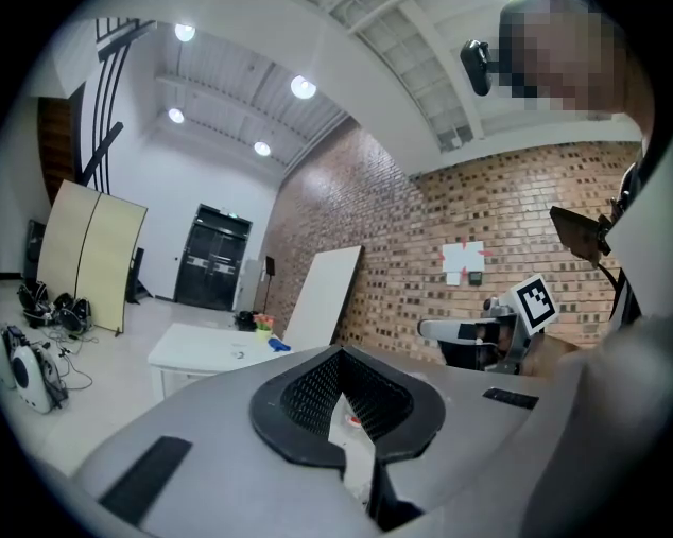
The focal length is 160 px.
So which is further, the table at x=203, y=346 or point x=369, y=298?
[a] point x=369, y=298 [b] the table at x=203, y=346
a

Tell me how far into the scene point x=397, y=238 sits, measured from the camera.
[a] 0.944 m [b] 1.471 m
b

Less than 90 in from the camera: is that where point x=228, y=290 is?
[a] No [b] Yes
a

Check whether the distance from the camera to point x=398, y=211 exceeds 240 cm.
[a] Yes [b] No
b

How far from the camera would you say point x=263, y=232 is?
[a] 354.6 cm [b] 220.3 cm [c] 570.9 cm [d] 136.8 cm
c

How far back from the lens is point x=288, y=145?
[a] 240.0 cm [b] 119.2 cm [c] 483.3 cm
c

